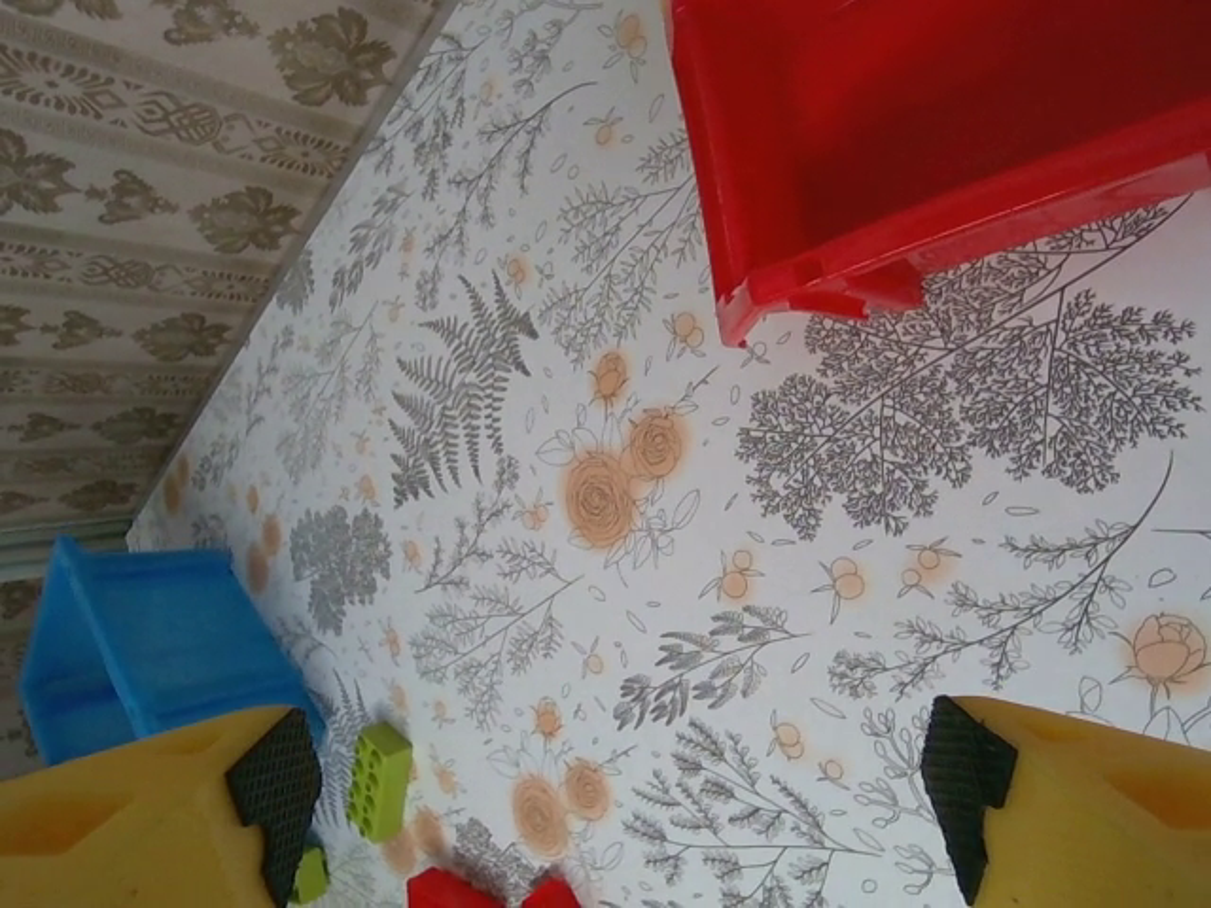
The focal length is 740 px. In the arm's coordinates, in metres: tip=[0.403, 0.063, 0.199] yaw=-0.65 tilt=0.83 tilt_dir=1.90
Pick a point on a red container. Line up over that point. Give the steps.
Red container: pixel (880, 142)
Going straight down, the gripper lands at: (1008, 555)
Gap right in the picture ≈ -0.037 m
Gap up in the picture ≈ 0.138 m
Picture right, in the arm's axes = (cos(yaw), sin(yaw)) = (cos(-0.65), sin(-0.65)) = (0.796, -0.605)
Picture up, in the arm's axes = (-sin(yaw), cos(yaw)) = (0.605, 0.796)
Move = gap right × picture right + gap up × picture up = -0.037 × (0.796, -0.605) + 0.138 × (0.605, 0.796) = (0.054, 0.132) m
Goal = tip + move = (0.403, 0.063) + (0.054, 0.132) = (0.457, 0.195) m
Distance to move = √(0.054² + 0.132²) = 0.143 m
Lined up before the move (within 0.02 m)? 0.143 ≥ 0.02, so no
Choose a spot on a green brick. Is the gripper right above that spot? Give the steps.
Green brick: pixel (385, 751)
Going straight down, the gripper lands at: (1008, 555)
Gap right in the picture ≈ -0.332 m
Gap up in the picture ≈ -0.145 m
Picture right, in the arm's axes = (cos(yaw), sin(yaw)) = (cos(-0.65), sin(-0.65)) = (0.796, -0.605)
Picture up, in the arm's axes = (-sin(yaw), cos(yaw)) = (0.605, 0.796)
Move = gap right × picture right + gap up × picture up = -0.332 × (0.796, -0.605) + (-0.145) × (0.605, 0.796) = (-0.352, 0.085) m
Goal = tip + move = (0.403, 0.063) + (-0.352, 0.085) = (0.051, 0.148) m
Distance to move = √((-0.352)² + 0.085²) = 0.362 m
Lined up (within 0.02 m)? 0.362 ≥ 0.02, so no
